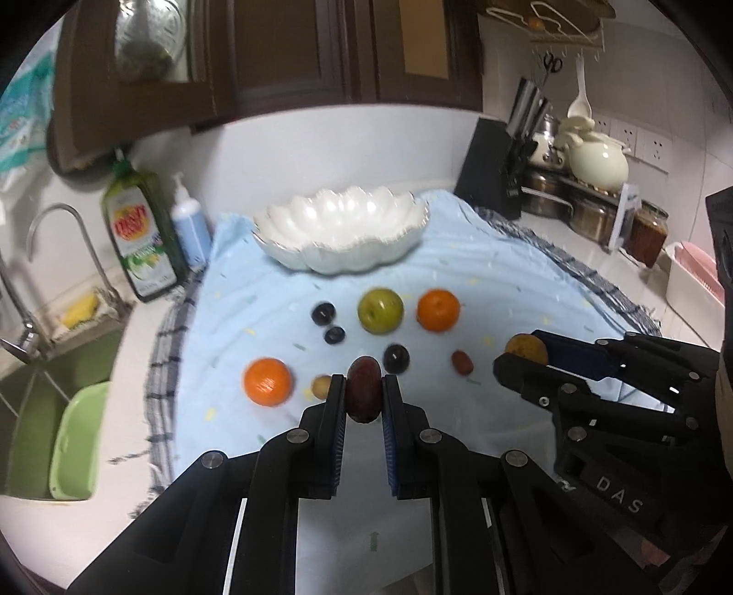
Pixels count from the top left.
**Is the claim 'the brown fruit located at 365,372 is nearer the camera than the green apple' false?**
No

**If a sensor reports each object's distance from the lens in meters, which reading would be lower, the brown fruit located at 365,372 or the green apple?**
The brown fruit

